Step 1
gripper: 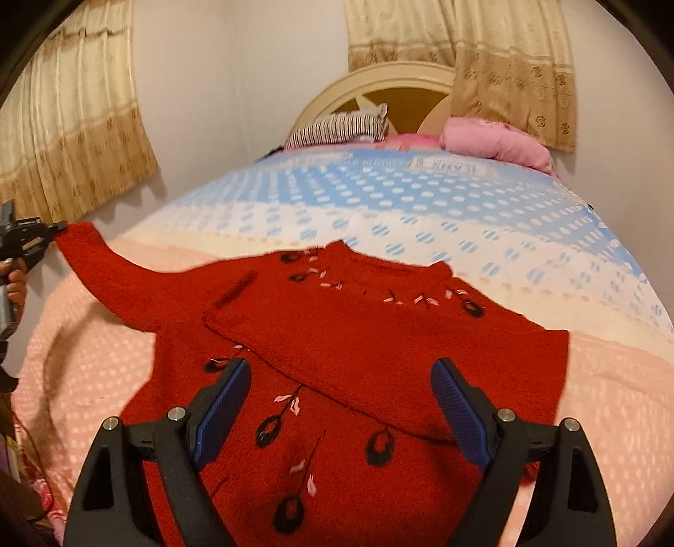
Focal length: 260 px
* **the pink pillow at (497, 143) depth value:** 853 millimeters
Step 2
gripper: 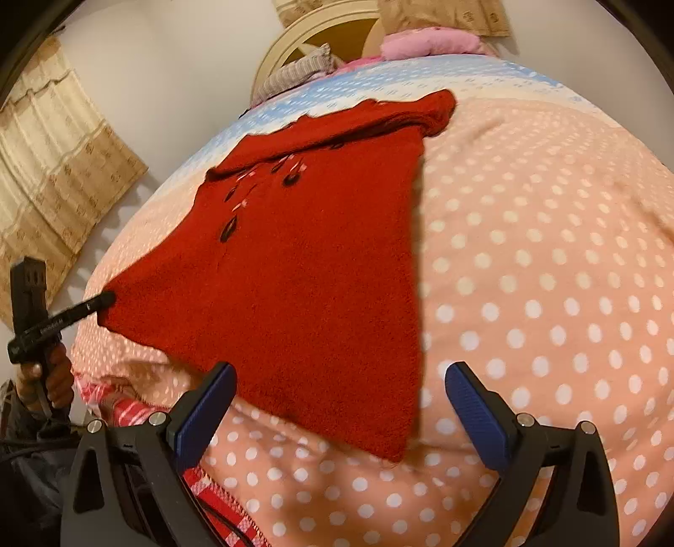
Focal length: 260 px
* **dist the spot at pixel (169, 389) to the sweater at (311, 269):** 240 millimeters
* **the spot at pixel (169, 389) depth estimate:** 245 millimeters
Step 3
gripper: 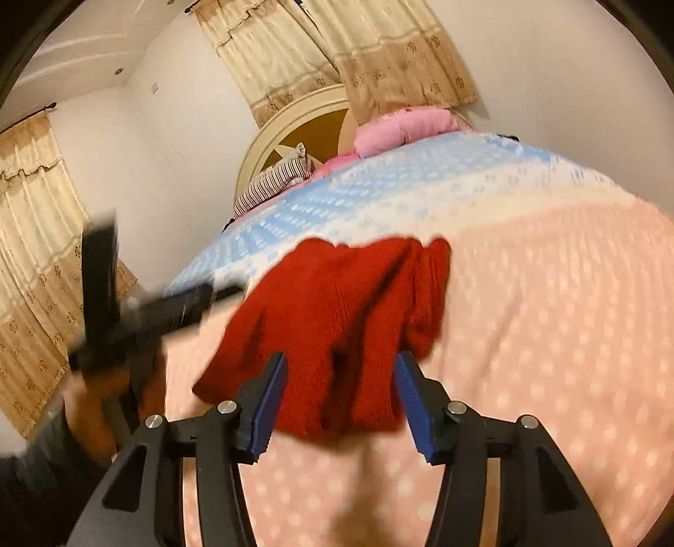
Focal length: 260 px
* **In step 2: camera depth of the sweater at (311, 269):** 173 millimeters
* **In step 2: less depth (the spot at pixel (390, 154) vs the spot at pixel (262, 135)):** The spot at pixel (390, 154)
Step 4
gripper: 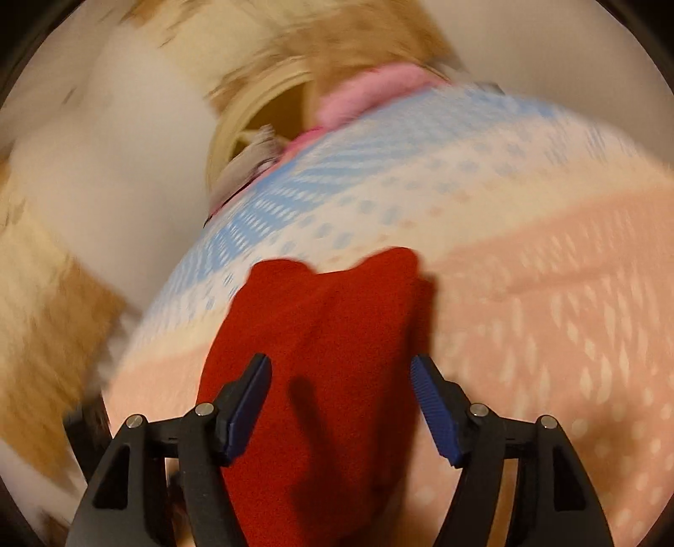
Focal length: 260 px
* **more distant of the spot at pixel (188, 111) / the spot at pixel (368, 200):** The spot at pixel (188, 111)
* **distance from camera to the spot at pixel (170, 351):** 451 millimeters
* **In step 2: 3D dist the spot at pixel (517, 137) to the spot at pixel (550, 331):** 211 millimeters
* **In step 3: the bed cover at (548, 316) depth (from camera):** 151 millimeters
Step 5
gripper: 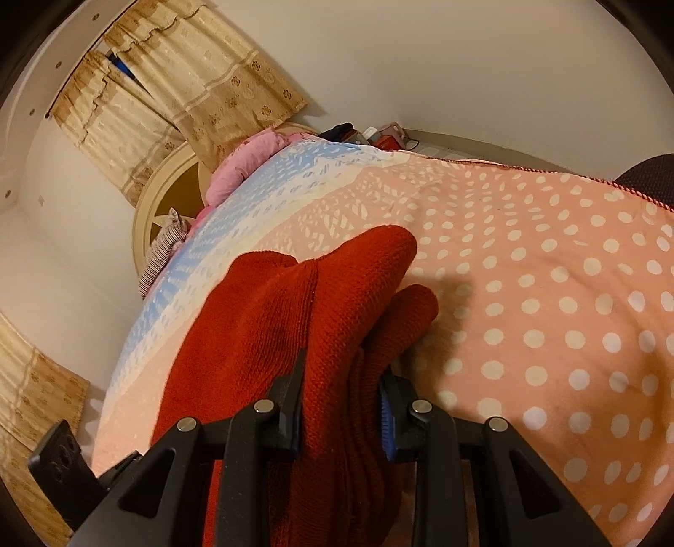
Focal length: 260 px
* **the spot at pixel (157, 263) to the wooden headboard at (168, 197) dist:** 513 millimeters
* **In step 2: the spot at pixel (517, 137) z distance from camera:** 185 millimeters
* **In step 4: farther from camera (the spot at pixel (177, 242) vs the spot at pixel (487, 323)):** The spot at pixel (177, 242)
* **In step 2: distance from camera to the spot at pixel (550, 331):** 99 millimeters
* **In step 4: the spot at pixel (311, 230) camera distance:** 393 millimeters
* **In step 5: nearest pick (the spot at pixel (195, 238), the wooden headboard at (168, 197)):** The spot at pixel (195, 238)
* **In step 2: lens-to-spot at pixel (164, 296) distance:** 229 millimeters
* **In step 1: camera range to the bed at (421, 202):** 504 millimeters
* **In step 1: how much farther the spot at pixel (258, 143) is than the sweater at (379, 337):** 1732 millimeters
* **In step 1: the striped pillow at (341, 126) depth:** 1330 millimeters
